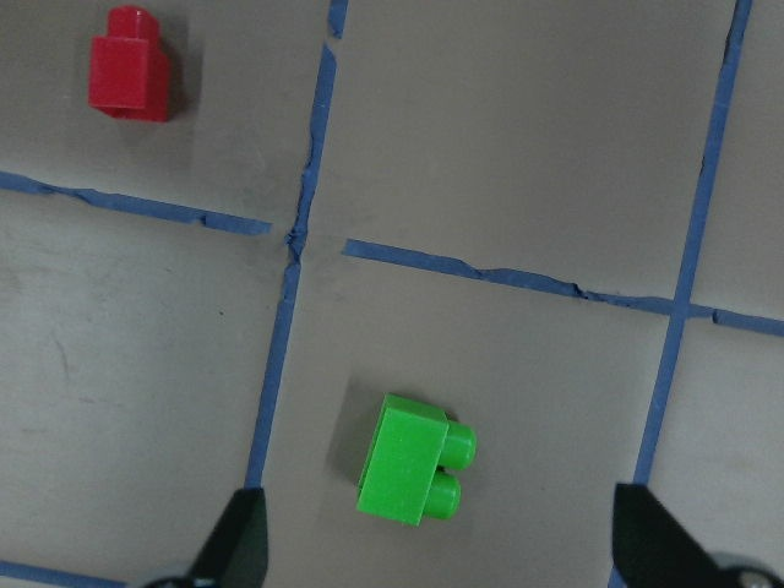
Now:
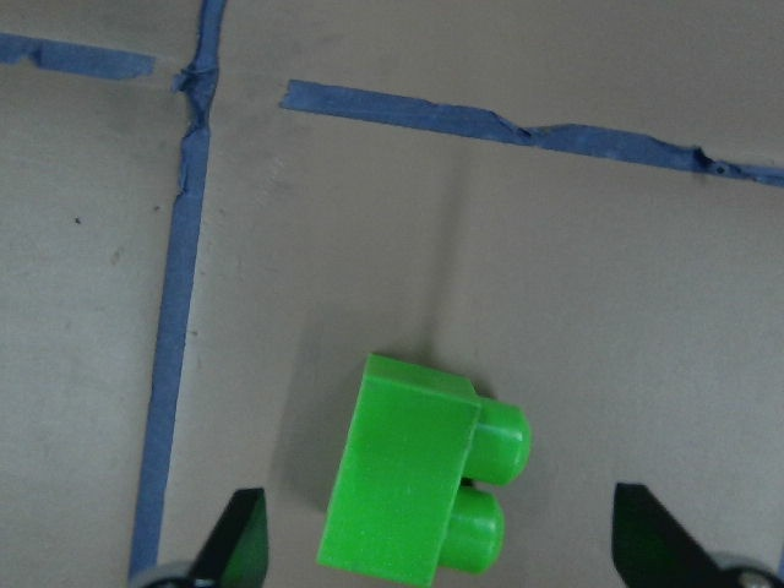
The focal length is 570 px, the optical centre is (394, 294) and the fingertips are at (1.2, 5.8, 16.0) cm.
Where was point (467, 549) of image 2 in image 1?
[439, 505]
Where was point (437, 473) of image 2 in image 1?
[424, 462]
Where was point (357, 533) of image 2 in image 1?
[378, 494]
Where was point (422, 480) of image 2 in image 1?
[415, 466]
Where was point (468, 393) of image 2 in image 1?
[442, 418]
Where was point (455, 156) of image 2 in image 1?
[438, 284]
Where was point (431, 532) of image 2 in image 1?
[420, 495]
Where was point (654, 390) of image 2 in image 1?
[550, 418]
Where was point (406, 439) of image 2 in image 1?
[406, 443]
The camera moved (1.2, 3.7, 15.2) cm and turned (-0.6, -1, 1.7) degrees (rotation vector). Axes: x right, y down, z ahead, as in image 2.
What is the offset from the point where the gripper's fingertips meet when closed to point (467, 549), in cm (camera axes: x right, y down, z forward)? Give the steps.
Same point in image 1: (439, 505)
Lens distortion: small
Corrected for the turn = (439, 505) rotated by (0.6, 1, -1.7) degrees = (455, 497)
Disparity in y = 497 − 549 = -52 px
Pixels from centre = 497 − 294 = 203 px
Depth = (focal length × move down − pixels from centre × move ahead) ÷ disparity = (570 × 3.7 − 203 × 15.2) ÷ (-52) = (2109 − 3085.6) ÷ (-52) = -976.6 ÷ (-52) = 18.8 cm
Right of the camera = (x − centre x) × depth ÷ focal length = (467 − 394) × 18.8 ÷ 570 = 2.4 cm
Down from the camera = (y − centre y) × depth ÷ focal length = (549 − 294) × 18.8 ÷ 570 = 8.4 cm
Offset = (right, down, depth) − fingertips = (2.4, 8.4, 18.8) − (1.2, 5.8, 16.0) = (1.2, 2.6, 2.8) cm
Between the fingers? no
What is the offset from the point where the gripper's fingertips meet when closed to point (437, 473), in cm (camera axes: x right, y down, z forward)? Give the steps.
Same point in image 1: (424, 462)
Lens distortion: small, but the parallax is too slight for a reliable depth
Estimated depth ≈ 17.3 cm
Right of the camera = (x − centre x) × depth ÷ focal length = (437 − 394) × 17.3 ÷ 570 = 1.3 cm
Down from the camera = (y − centre y) × depth ÷ focal length = (473 − 294) × 17.3 ÷ 570 = 5.4 cm
Offset = (right, down, depth) − fingertips = (1.3, 5.4, 17.3) − (1.2, 5.8, 16.0) = (0.1, -0.4, 1.3) cm
Between the fingers? maybe
